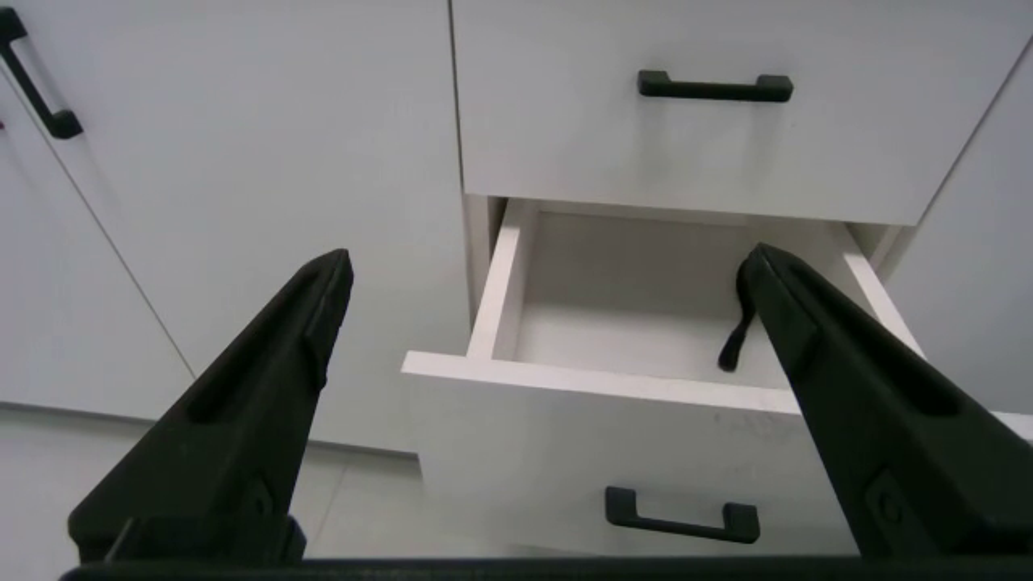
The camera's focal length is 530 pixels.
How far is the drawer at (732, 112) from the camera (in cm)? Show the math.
Real size ≈ 36.2 cm
Endpoints: (460, 112), (983, 112)
Size in pixels = 983 − 460 = 523 px
Distance from the camera = focal length × real size / size in pixels = 530 × 36.2 / 523 = 36.7 cm
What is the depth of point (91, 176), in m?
0.47
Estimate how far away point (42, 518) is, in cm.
73.2
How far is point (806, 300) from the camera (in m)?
0.11
